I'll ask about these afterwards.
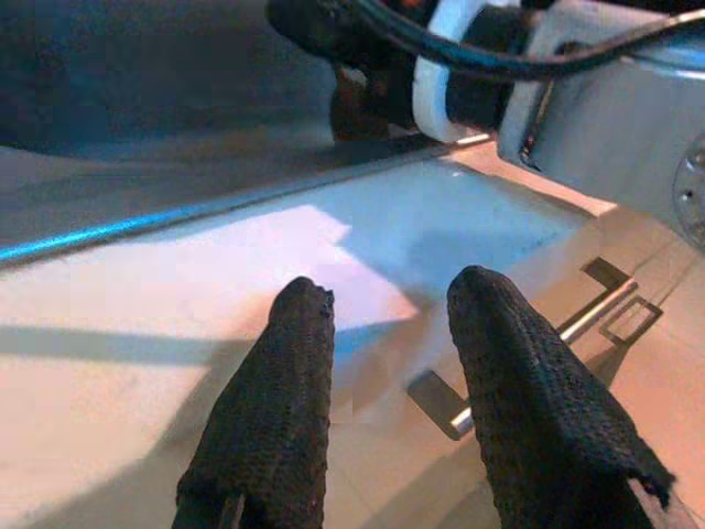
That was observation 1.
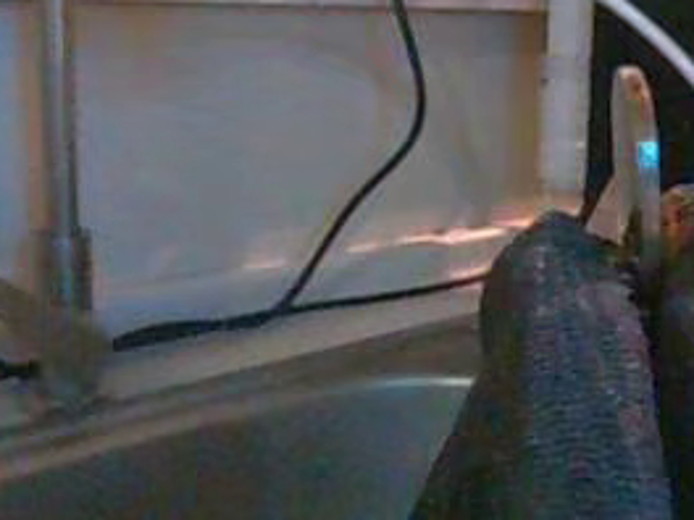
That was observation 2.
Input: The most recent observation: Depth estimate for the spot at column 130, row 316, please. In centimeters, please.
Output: 64.0 cm
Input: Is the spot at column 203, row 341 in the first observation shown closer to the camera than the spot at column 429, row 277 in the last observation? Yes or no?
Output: Yes
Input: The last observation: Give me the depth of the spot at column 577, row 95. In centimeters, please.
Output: 64.7 cm
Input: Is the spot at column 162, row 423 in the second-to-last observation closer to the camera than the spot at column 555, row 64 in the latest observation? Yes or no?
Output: Yes
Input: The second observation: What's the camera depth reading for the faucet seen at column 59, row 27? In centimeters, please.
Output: 51.4 cm
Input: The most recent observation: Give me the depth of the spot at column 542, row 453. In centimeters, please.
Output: 6.3 cm
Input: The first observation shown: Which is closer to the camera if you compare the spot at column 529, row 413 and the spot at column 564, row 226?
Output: The spot at column 529, row 413
